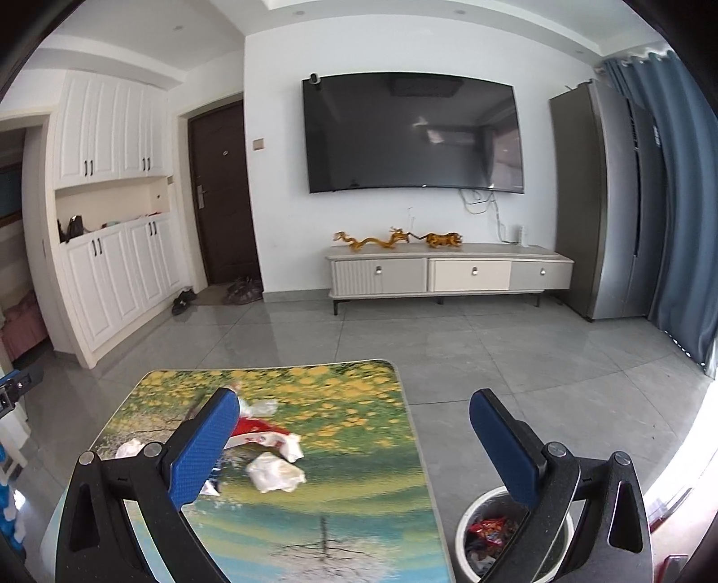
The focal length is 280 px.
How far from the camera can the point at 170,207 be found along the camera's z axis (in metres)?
2.254

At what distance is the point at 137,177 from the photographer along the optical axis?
66.80 inches

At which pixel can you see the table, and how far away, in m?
(359, 471), 0.317 m

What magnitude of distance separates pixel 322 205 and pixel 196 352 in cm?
130.7

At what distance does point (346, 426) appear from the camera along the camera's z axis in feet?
1.301

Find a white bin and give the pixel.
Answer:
(461, 545)

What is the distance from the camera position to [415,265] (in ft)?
5.561

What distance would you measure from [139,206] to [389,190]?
2.468m

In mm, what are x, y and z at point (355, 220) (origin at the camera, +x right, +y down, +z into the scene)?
(10, -648, 1869)

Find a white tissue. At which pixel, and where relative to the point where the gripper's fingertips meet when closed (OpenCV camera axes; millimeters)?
(274, 476), offset (-103, 172, 169)

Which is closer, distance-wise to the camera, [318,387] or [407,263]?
[318,387]

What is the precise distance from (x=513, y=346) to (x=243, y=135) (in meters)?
2.890

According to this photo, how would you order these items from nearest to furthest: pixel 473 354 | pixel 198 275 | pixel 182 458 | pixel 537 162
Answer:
1. pixel 182 458
2. pixel 473 354
3. pixel 537 162
4. pixel 198 275

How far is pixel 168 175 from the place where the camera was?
2.113 metres

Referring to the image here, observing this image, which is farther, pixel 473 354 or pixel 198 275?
pixel 198 275

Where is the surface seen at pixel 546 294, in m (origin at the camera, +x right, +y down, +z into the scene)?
(1.635, -0.152, 1.931)

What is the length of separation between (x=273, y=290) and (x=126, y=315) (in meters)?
1.339

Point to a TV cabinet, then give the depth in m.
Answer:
(449,274), 1.702 m

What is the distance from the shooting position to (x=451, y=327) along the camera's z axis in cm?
161.5

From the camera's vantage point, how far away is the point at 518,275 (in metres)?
1.667

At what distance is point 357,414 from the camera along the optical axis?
1.375 feet
